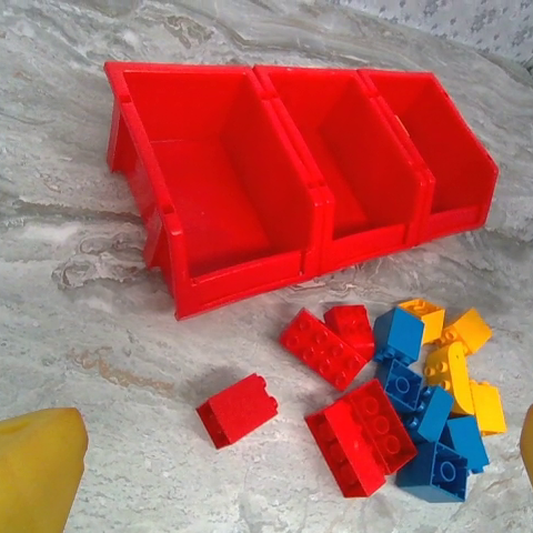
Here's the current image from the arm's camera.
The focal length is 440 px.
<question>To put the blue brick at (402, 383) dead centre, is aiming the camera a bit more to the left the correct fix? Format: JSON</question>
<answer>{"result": "no"}</answer>
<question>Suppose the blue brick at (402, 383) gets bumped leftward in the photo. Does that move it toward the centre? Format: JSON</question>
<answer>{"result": "yes"}</answer>
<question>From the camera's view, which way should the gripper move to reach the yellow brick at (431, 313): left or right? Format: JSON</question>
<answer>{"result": "right"}</answer>
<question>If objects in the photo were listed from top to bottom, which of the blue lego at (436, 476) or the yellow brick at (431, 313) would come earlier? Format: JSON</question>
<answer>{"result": "the yellow brick"}</answer>
